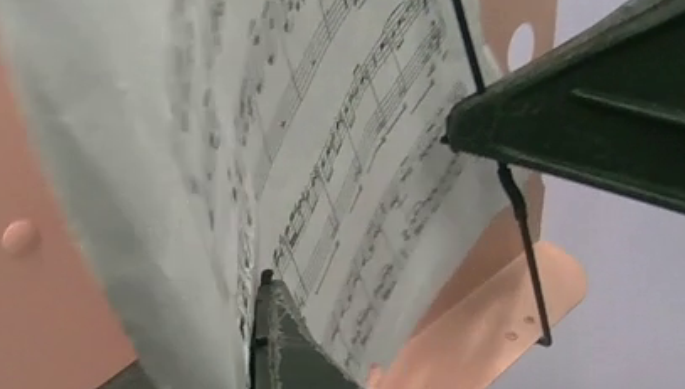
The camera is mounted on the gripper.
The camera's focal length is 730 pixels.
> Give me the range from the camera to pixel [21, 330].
It's 0.158 metres away.
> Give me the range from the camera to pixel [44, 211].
It's 0.157 metres away.
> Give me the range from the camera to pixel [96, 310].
It's 0.173 metres away.
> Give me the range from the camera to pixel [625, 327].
It's 0.737 metres away.
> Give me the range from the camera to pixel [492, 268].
It's 0.305 metres away.
